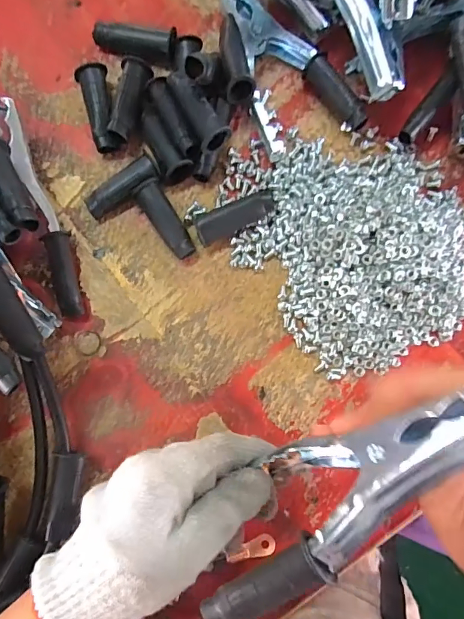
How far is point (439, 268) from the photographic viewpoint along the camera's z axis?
34.4 cm

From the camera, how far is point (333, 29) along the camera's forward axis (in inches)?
14.55

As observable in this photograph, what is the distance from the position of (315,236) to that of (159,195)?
0.396 feet

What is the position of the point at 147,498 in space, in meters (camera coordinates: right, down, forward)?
(-0.042, 0.094, 0.206)

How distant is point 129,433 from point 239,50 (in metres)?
0.297

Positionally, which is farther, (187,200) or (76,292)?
(187,200)

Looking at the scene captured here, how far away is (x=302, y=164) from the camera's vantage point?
359 millimetres

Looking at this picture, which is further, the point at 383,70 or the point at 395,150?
the point at 395,150

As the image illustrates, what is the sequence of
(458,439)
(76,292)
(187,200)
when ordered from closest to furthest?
1. (458,439)
2. (76,292)
3. (187,200)

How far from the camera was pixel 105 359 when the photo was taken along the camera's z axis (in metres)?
0.326

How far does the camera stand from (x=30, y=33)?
1.189 feet

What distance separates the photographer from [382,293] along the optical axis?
342 millimetres

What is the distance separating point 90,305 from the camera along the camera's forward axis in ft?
1.085

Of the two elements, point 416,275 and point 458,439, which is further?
point 416,275

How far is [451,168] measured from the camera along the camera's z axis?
37.9 cm

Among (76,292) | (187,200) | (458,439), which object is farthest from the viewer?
(187,200)

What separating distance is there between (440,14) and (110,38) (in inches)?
10.05

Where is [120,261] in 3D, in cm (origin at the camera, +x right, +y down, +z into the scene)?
(-8.8, -3.6, 33.9)

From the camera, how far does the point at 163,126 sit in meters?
0.340

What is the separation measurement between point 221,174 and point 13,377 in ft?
0.718

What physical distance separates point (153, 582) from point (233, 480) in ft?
0.205

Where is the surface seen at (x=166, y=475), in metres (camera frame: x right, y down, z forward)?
(-0.034, 0.085, 0.213)
